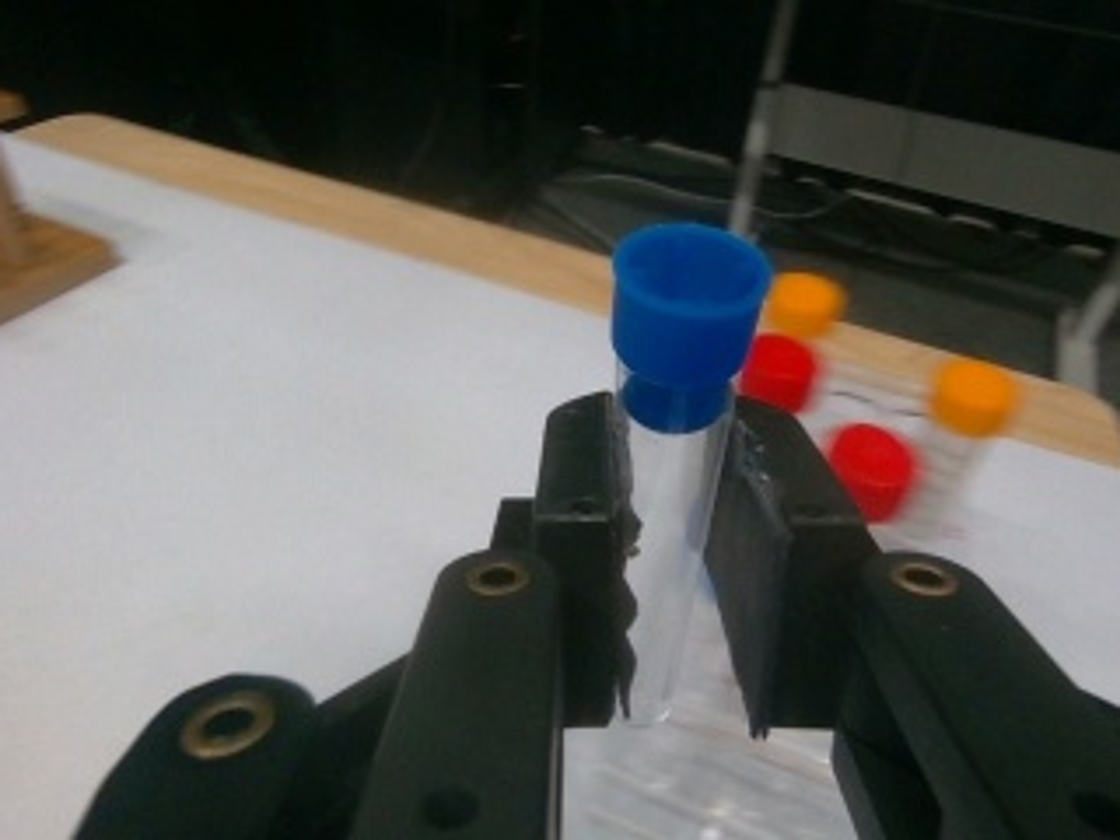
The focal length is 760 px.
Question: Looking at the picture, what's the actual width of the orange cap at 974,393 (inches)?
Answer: Best guess: 0.7 inches.

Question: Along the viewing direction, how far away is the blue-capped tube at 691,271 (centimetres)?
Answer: About 6.7 centimetres.

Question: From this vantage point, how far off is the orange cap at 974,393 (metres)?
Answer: Close to 0.188 metres.

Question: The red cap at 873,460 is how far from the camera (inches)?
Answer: It's about 6.2 inches away.

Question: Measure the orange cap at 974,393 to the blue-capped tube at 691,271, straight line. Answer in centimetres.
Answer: Around 14.8 centimetres.

